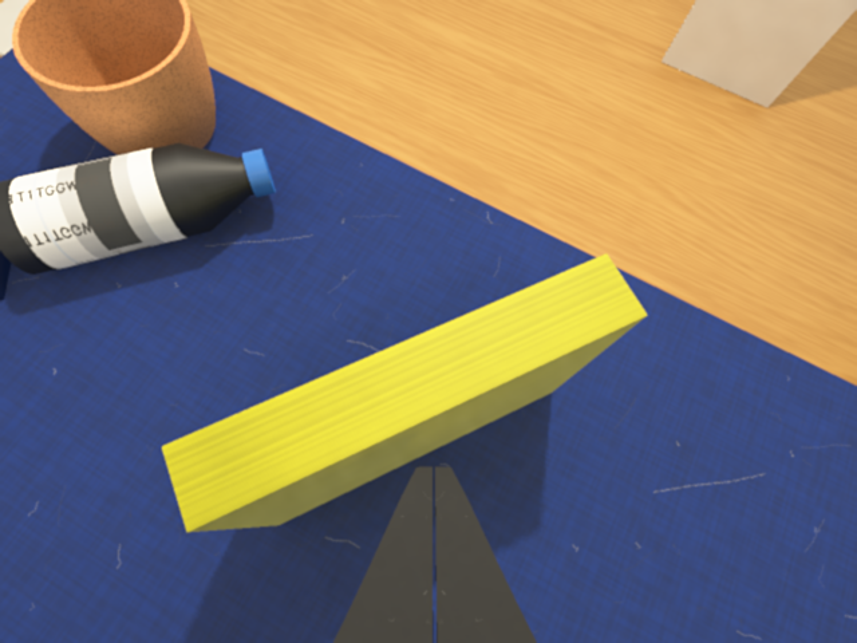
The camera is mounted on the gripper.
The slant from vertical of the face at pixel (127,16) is 5°.
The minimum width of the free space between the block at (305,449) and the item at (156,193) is 0.16 m.
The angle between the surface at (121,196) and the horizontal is 29°.
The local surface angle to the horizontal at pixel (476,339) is 0°.
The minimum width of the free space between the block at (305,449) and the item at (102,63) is 0.23 m.
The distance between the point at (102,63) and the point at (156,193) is 0.15 m.
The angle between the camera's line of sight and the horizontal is 69°.
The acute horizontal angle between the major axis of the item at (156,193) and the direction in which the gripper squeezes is 18°.
